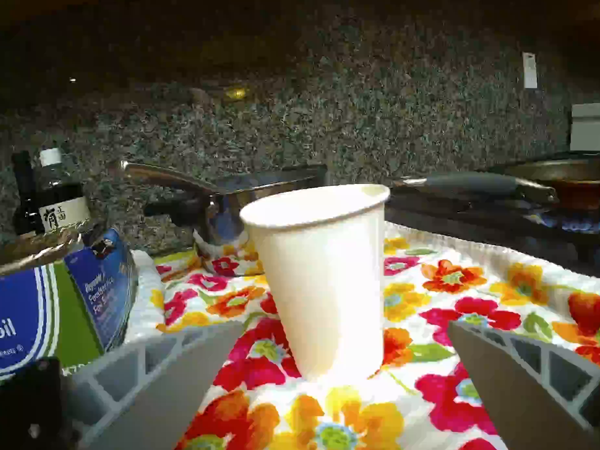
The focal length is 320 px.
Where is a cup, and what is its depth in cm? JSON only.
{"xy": [318, 237], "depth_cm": 14.3}
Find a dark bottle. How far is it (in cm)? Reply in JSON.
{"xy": [61, 199], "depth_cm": 37.9}
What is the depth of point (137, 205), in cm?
52.4
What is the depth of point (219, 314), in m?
0.29
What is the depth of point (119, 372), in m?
0.07
